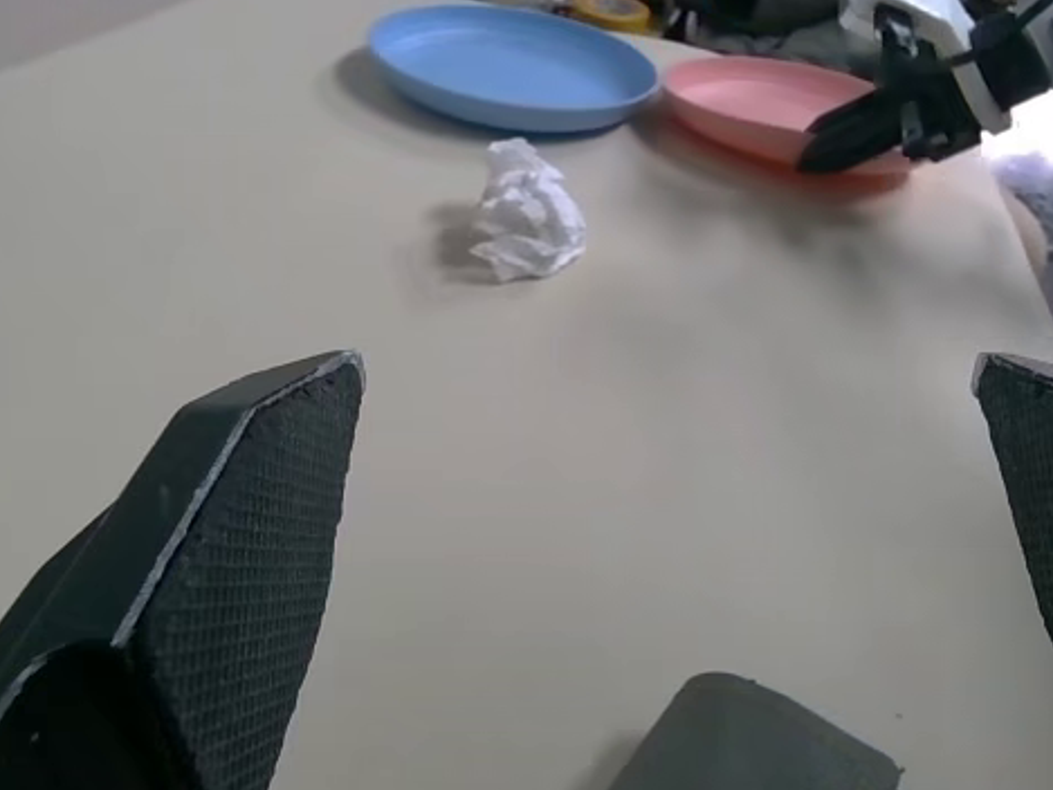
> Quick check: width of the white tissue at (528, 216), in millimeters?
48
> Quick one: depth of the white tissue at (528, 216), in millimeters?
387
